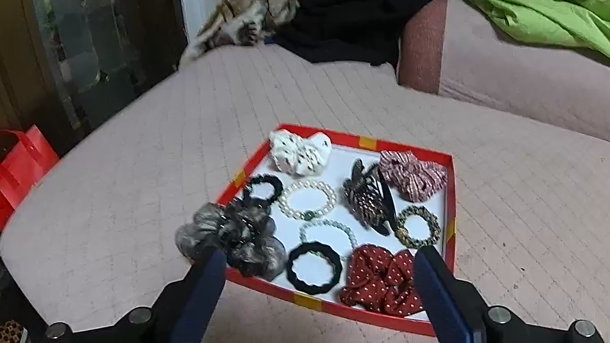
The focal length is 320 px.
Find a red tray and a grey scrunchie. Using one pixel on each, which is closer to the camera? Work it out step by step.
Red tray: at (448, 230), depth ≈ 34.0 cm
Grey scrunchie: at (233, 238), depth ≈ 27.5 cm
Comparison: 27.5 < 34.0
Closer to the camera: grey scrunchie
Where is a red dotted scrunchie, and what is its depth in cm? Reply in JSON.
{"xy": [383, 279], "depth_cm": 28.5}
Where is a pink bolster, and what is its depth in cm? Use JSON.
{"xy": [546, 85], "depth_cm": 56.5}
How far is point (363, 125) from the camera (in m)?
0.544
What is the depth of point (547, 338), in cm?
6.1
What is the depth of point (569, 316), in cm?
24.6
